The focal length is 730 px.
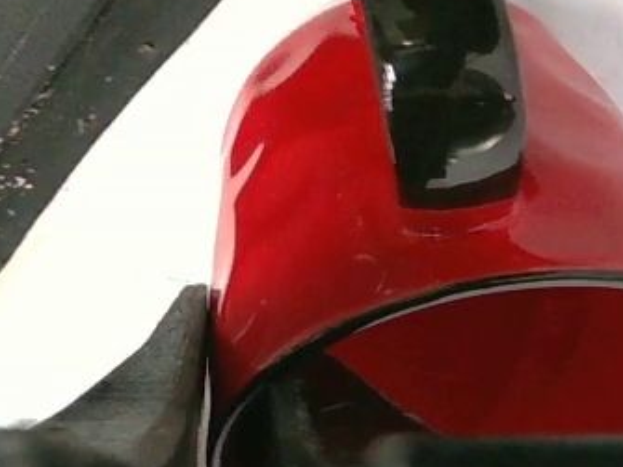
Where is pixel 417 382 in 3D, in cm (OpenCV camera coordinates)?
(2.2, 3.2, 15.9)

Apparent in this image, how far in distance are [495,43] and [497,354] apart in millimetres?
89

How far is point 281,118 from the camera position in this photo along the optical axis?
0.134 metres

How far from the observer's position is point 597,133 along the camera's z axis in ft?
0.390

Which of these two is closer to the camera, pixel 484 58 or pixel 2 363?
pixel 484 58

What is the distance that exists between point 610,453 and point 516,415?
0.420 feet

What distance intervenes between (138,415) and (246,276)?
0.038 m

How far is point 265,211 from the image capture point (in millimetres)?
120

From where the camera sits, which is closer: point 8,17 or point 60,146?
point 8,17

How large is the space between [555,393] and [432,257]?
0.074 metres

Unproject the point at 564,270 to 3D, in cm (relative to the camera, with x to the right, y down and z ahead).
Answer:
(3.1, 0.5, 9.5)

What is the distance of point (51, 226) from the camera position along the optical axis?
19.0 cm

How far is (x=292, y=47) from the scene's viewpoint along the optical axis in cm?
15.0

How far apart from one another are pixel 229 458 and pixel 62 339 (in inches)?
5.04

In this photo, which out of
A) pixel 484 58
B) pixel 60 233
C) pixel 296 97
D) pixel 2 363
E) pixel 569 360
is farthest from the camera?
pixel 2 363

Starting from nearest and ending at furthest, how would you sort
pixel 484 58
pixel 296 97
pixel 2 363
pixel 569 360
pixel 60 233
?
pixel 484 58 < pixel 296 97 < pixel 569 360 < pixel 60 233 < pixel 2 363

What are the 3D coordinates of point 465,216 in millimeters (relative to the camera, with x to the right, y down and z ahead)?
(20, -2, 100)

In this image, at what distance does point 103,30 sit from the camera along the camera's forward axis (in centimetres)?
15.2

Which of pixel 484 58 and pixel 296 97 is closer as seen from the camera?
pixel 484 58

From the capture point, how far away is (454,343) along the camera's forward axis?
0.529 feet

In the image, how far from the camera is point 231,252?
12.3 cm

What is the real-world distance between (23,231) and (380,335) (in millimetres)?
100

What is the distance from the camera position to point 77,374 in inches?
9.27
